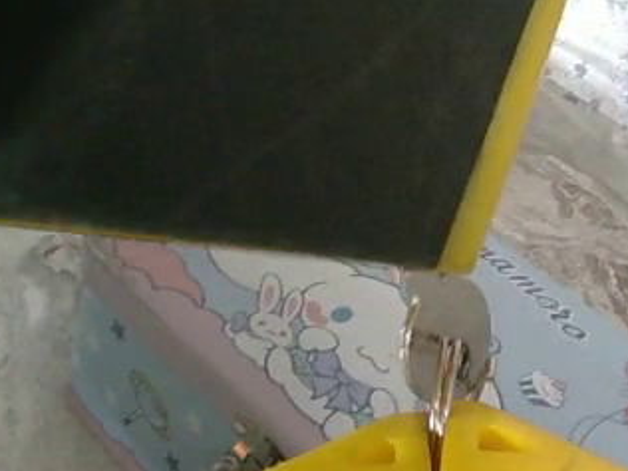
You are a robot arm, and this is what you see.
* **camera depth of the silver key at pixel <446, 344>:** 0.096m.
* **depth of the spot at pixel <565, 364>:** 0.250m.
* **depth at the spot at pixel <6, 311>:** 0.305m.
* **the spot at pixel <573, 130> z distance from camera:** 0.570m.
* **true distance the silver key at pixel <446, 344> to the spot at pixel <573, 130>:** 0.516m.
